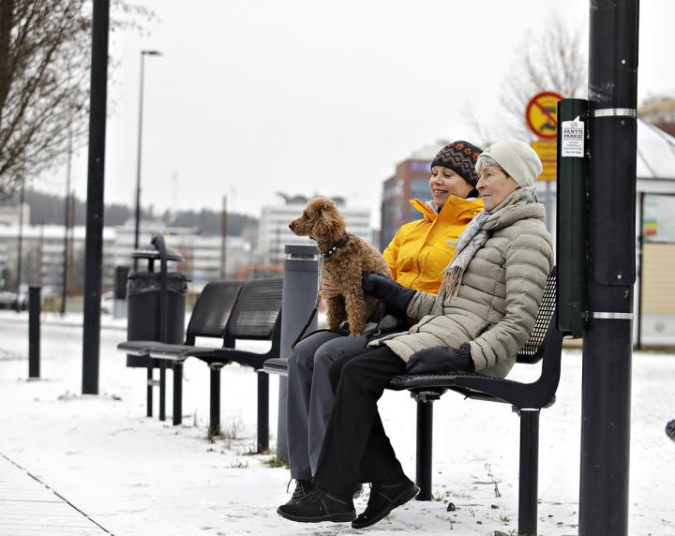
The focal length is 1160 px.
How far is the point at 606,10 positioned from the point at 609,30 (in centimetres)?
7

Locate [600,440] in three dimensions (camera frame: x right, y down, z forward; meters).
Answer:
(0.90, 0.59, 3.96)

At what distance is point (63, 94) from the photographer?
16531mm

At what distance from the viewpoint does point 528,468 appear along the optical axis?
4.55m

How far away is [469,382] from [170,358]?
12.7 ft

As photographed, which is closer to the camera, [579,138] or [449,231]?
[579,138]

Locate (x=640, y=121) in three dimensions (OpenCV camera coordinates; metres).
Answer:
(6.45, -3.12, 24.59)

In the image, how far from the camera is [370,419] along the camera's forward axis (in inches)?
184

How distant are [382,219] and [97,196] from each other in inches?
1577

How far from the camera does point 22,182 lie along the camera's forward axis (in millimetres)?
18219

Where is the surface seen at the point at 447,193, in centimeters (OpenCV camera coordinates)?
(53, -36, 554)

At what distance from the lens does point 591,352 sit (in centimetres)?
402

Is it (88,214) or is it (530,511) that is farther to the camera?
(88,214)

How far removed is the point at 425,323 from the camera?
4840 mm

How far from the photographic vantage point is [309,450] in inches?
194

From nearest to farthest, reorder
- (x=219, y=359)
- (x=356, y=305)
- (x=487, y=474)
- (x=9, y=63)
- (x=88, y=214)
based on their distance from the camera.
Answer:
(x=356, y=305)
(x=487, y=474)
(x=219, y=359)
(x=88, y=214)
(x=9, y=63)

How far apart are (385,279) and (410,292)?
5.3 inches

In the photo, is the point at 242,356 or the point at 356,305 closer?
the point at 356,305

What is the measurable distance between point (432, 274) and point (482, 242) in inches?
24.4

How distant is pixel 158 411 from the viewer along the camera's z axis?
9391mm

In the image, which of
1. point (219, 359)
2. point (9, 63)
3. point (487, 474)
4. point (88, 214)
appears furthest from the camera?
point (9, 63)

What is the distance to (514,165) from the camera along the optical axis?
488cm

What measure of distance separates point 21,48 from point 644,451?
11.1m
